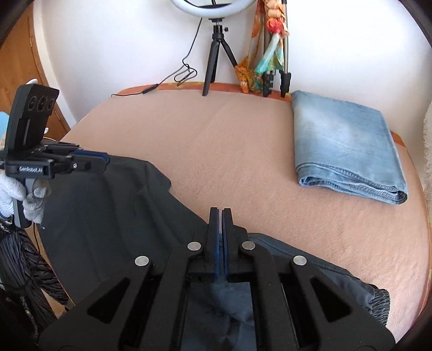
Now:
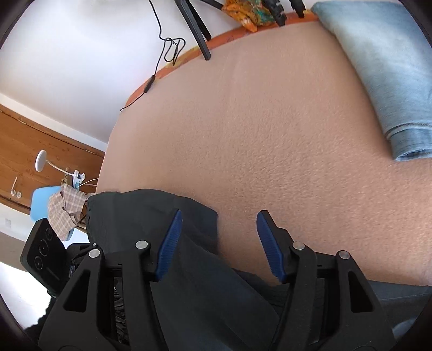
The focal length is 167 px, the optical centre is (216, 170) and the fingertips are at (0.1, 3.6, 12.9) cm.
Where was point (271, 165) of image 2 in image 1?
[218, 166]
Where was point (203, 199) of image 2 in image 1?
[165, 173]
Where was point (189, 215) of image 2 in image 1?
[156, 176]
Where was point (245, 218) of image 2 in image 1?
[191, 190]
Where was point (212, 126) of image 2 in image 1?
[186, 136]
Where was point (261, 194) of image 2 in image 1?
[206, 179]
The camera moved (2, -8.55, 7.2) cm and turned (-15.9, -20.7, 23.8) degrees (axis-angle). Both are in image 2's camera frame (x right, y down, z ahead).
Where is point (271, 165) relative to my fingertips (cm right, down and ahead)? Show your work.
Match in image 1: (218, 166)
Lens distortion: small
With the camera's turn undone = (218, 166) rotated by (15.9, 20.7, -23.8) degrees = (269, 103)
Parallax in y = 103 - 165 = -62 px
Pixels from centre = 103 - 170 = -67 px
Depth = (focal length × move down - pixels from centre × move ahead) / parallax = (167 × (-8.55) - (-67) × 7.2) / (-62) = (-1427.85 - (-482.4)) / (-62) = -945.45 / (-62) = 15.2 cm
Right of the camera ≈ 5.2 cm
Down from the camera ≈ -0.4 cm
From the fingertips = (right, down, depth) - fingertips = (5.2, -0.4, 15.2) - (0.1, 3.6, 12.9) = (5.1, -4.0, 2.3) cm
If I closed now, would that point be between the fingertips? no
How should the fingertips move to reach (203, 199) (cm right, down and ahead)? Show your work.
Match in image 1: (165, 173)
Lens distortion: small
With the camera's turn undone = (165, 173) rotated by (15.9, 20.7, -23.8) degrees = (221, 135)
Parallax in y = 135 - 199 = -64 px
Pixels from centre = 135 - 170 = -35 px
Depth = (focal length × move down - pixels from centre × move ahead) / parallax = (167 × (-8.55) - (-35) × 7.2) / (-64) = (-1427.85 - (-252)) / (-64) = -1175.85 / (-64) = 18.4 cm
Right of the camera = (x - centre x) × depth / focal length = (203 - 216) × 18.4 / 167 = -1.4 cm
Down from the camera = (y - centre y) × depth / focal length = (199 - 170) × 18.4 / 167 = 3.2 cm
From the fingertips = (right, down, depth) - fingertips = (-1.4, 3.2, 18.4) - (0.1, 3.6, 12.9) = (-1.5, -0.4, 5.5) cm
If I closed now, would that point be between the fingertips? no
